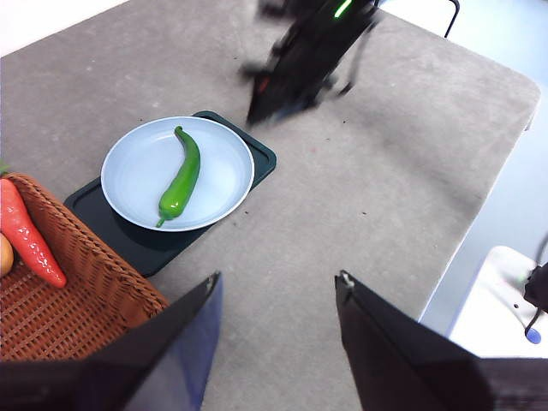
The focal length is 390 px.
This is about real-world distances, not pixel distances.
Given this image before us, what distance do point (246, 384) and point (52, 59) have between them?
638 millimetres

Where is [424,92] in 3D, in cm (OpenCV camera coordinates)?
(26.4, -20.8, 71.7)

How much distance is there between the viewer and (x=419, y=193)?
1.900 ft

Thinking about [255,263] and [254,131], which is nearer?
[255,263]

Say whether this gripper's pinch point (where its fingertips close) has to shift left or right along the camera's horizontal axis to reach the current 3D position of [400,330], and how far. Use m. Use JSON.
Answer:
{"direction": "right", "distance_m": 0.028}

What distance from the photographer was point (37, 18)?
2.295ft

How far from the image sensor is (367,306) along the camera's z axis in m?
0.102

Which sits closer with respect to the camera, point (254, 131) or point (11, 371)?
point (11, 371)

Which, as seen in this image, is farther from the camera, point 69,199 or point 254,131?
point 254,131

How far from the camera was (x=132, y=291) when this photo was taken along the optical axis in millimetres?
395

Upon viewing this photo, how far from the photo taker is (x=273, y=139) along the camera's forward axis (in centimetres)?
61.8

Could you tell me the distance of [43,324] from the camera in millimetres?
419

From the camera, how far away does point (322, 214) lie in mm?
542

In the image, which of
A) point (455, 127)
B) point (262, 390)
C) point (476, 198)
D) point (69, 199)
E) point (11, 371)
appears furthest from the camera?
point (455, 127)

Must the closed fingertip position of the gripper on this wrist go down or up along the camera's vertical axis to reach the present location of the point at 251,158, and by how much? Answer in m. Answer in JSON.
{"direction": "up", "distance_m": 0.096}

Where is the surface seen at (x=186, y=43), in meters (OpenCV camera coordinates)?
(-0.179, -0.310, 0.743)

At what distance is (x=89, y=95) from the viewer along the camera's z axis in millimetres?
640

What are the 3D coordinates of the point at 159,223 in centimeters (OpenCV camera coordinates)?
(-15.5, 2.3, 50.1)

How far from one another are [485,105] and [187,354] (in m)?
0.764

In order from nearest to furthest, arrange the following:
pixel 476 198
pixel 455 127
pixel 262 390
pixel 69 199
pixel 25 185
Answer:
pixel 262 390
pixel 25 185
pixel 69 199
pixel 476 198
pixel 455 127

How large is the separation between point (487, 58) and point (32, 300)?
88.6cm

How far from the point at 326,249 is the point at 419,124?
1.006 feet

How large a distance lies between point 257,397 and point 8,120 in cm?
54.5

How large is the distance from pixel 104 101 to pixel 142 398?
653mm

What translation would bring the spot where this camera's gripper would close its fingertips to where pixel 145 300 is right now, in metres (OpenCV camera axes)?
(-0.134, 0.068, 0.256)

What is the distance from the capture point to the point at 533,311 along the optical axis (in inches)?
19.34

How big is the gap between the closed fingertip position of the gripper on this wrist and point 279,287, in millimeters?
348
